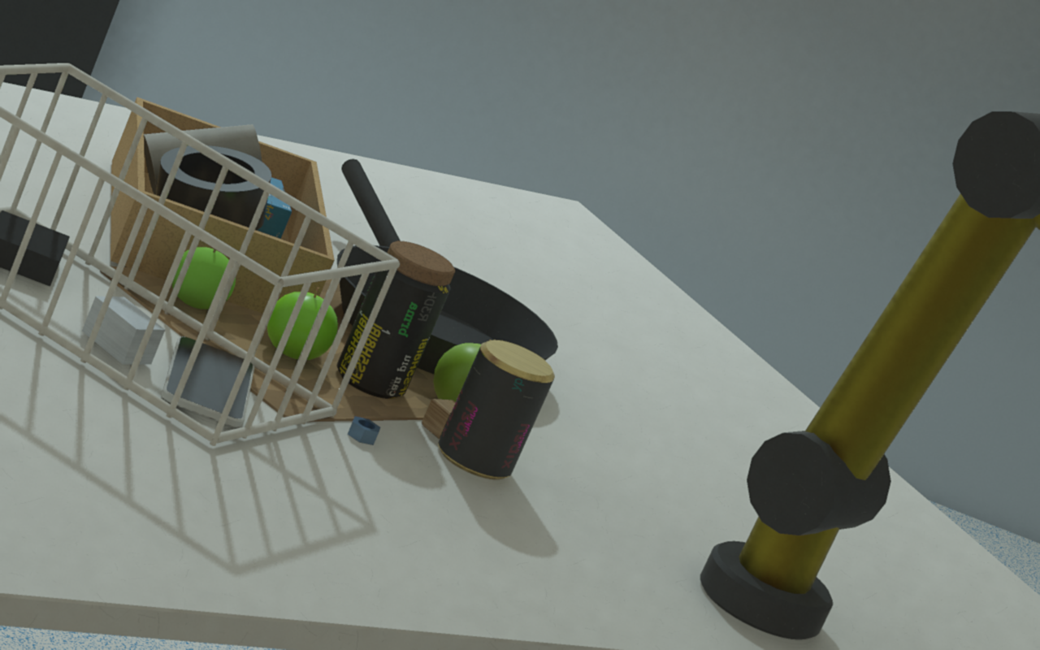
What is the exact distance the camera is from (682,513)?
297.5 cm

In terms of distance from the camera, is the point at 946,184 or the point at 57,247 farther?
the point at 946,184

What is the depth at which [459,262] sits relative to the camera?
3417mm

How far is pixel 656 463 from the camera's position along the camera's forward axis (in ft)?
10.089

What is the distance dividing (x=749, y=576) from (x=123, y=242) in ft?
2.228

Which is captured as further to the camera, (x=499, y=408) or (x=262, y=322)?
(x=499, y=408)

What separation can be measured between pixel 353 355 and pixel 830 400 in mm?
460

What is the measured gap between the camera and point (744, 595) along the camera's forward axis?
9.088ft

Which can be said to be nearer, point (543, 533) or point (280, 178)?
point (543, 533)

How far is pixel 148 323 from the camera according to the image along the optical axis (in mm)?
2747

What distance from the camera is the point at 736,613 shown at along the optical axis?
277.5 centimetres

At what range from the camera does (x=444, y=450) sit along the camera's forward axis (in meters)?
2.849

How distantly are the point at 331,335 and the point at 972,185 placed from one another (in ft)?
2.073

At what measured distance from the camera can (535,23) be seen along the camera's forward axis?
18.380ft

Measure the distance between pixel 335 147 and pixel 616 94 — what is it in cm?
52.0

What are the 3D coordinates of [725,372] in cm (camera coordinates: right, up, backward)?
(22.7, -5.3, -344.4)

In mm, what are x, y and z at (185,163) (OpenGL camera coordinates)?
(-328, 158, -3052)
